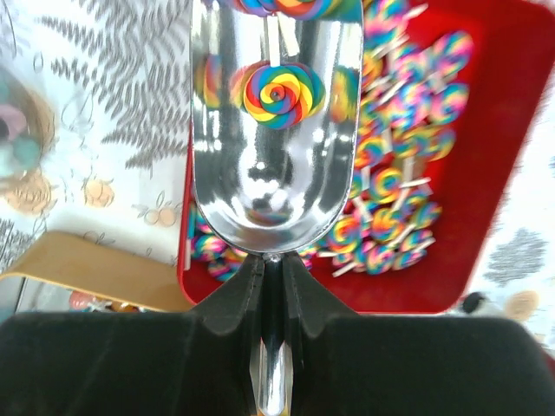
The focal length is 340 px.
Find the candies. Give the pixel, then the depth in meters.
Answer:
[395,172], 0.232 meters

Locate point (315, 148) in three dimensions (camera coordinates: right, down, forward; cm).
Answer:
(1.3, -2.2, 11.8)

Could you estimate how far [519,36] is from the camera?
0.189 metres

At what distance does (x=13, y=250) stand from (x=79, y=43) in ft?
0.441

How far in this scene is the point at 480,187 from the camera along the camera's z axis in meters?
0.214

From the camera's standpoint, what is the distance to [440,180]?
0.246 metres

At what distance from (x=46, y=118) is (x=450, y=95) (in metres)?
0.244

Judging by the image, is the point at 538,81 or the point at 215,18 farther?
the point at 538,81

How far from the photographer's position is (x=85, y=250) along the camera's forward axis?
0.688ft

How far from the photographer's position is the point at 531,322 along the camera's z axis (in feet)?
1.094

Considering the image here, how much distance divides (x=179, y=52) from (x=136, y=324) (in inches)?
7.59

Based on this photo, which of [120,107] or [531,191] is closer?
[120,107]

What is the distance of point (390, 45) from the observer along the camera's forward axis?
20.1 centimetres

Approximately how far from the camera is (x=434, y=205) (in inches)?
9.66

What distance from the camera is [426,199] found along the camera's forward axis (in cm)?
24.8

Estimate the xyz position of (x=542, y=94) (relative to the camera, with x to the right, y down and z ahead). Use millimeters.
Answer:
(142, -63, 181)

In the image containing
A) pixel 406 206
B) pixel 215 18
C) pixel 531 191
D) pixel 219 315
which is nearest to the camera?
pixel 219 315

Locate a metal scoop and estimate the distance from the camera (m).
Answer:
(269, 172), 0.119 m

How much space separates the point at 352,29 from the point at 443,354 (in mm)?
106
